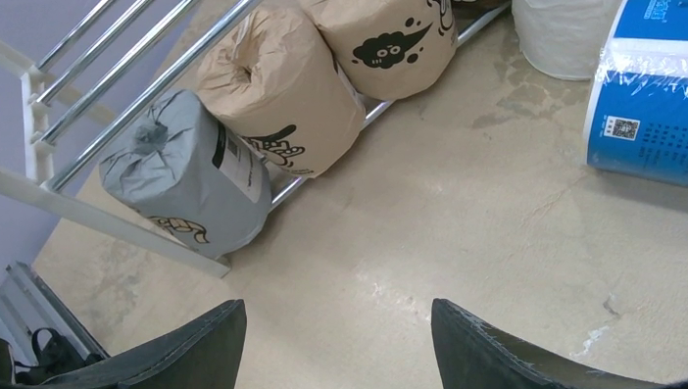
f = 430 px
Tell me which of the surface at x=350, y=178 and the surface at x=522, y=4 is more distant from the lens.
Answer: The farther one is the surface at x=350, y=178.
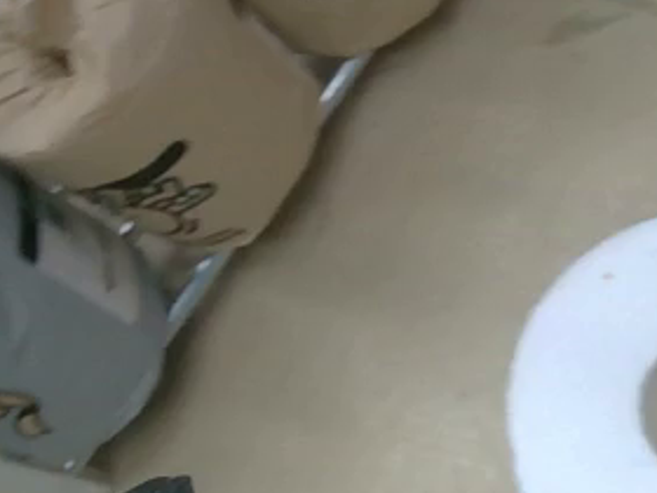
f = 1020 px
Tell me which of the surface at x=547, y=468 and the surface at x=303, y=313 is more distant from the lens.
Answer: The farther one is the surface at x=303, y=313.
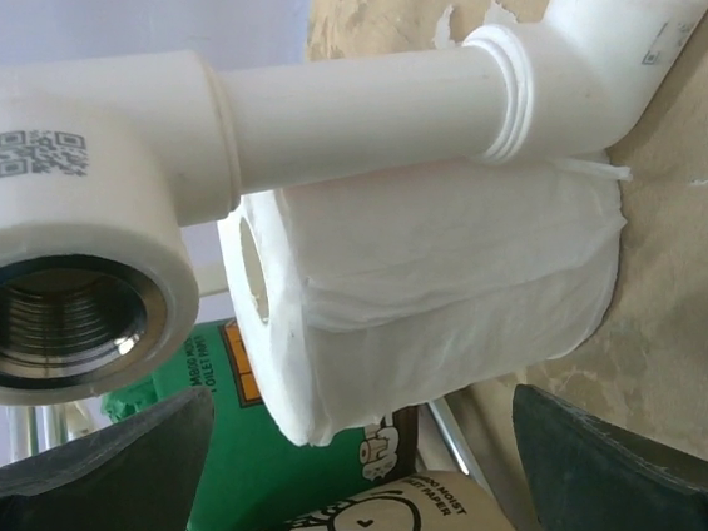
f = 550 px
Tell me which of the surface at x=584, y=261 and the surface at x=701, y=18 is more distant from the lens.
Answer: The farther one is the surface at x=584, y=261.
